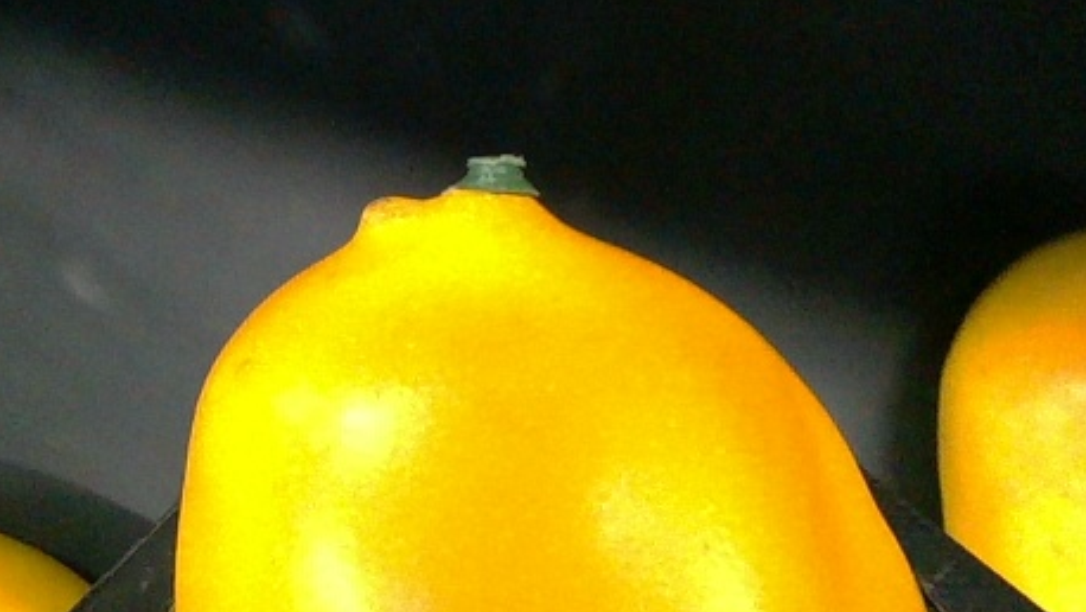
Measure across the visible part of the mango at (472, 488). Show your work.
Real span ≈ 5.5 cm
Edge pixels: (183, 488), (866, 488)
Span in pixels = 866 - 183 = 683 px
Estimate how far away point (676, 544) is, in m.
0.06
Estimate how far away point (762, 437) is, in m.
0.07
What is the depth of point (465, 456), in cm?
6.5
